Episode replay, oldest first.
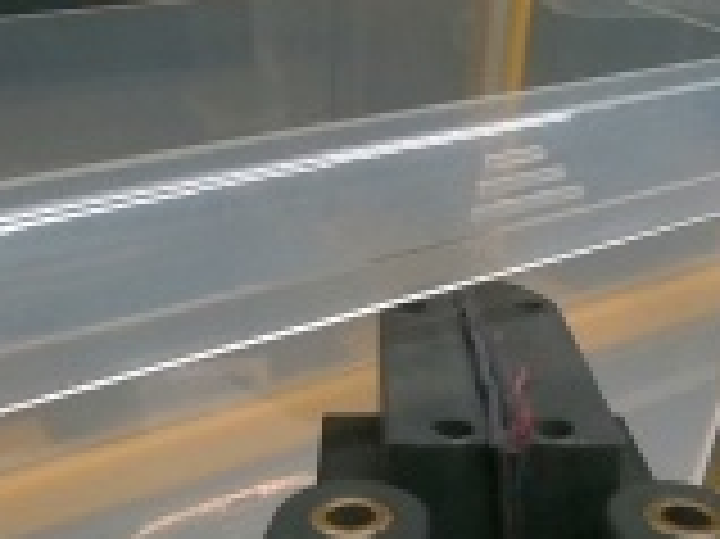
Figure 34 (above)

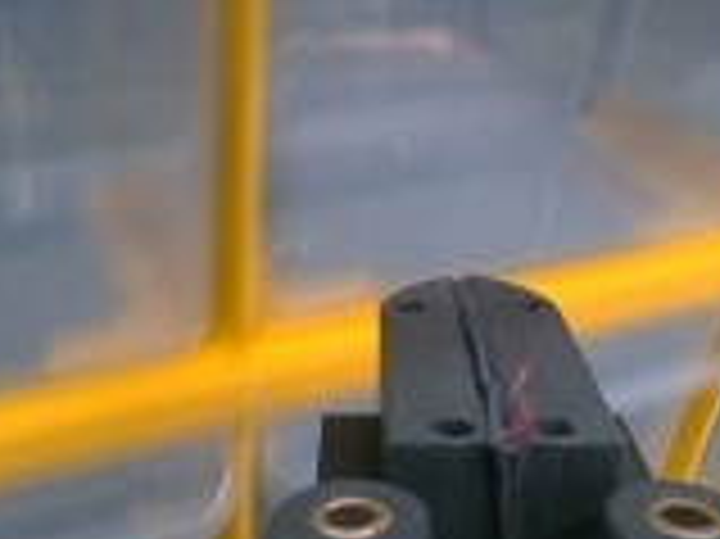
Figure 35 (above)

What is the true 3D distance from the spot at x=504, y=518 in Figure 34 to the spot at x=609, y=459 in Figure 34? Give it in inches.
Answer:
~0.4 inches.
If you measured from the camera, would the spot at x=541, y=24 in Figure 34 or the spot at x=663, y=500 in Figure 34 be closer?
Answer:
The spot at x=663, y=500 in Figure 34.
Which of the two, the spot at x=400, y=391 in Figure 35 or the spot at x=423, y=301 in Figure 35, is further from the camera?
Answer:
The spot at x=423, y=301 in Figure 35.
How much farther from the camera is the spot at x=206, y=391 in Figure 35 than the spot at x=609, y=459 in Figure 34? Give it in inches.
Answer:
2.9 inches.
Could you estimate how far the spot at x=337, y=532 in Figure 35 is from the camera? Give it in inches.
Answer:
~2.8 inches.
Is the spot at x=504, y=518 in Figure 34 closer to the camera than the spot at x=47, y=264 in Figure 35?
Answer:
Yes.
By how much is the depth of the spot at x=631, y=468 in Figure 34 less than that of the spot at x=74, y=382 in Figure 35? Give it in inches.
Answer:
2.6 inches.
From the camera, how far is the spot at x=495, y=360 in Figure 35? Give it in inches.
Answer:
~4.0 inches.
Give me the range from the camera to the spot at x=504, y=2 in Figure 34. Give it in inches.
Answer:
~7.1 inches.
